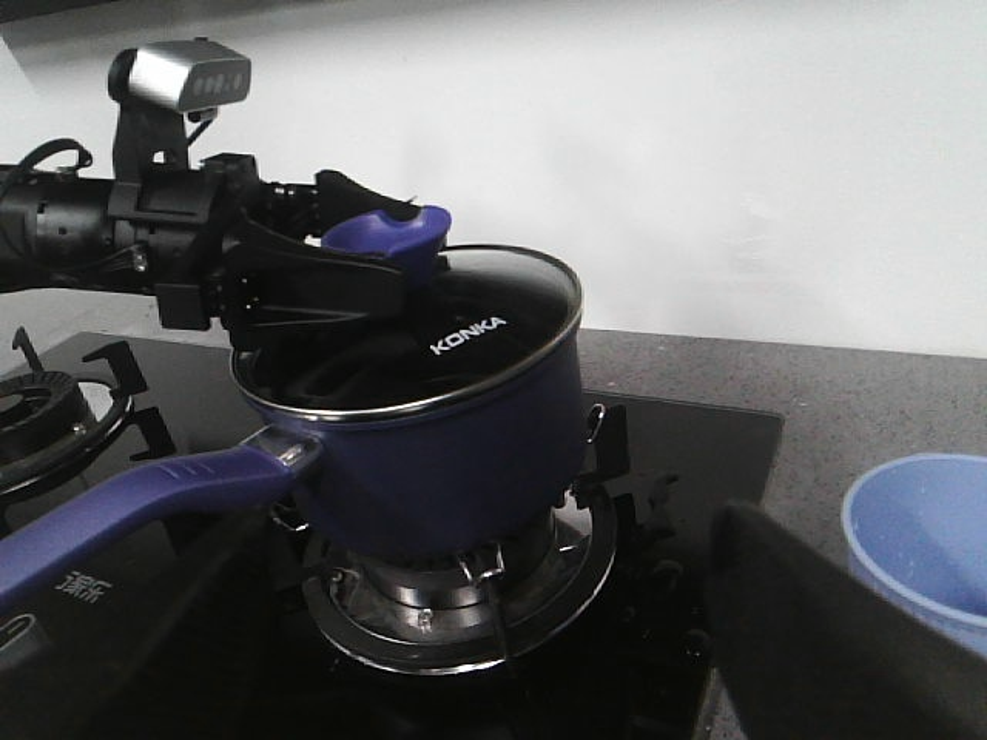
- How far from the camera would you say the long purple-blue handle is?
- about 27.5 centimeters
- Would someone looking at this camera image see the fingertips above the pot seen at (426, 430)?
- no
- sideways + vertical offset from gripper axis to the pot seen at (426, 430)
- 2.6 centimeters to the left / 5.6 centimeters down
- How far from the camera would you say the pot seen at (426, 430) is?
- about 28.3 centimeters
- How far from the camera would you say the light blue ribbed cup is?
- about 29.5 centimeters
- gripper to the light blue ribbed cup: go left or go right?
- right
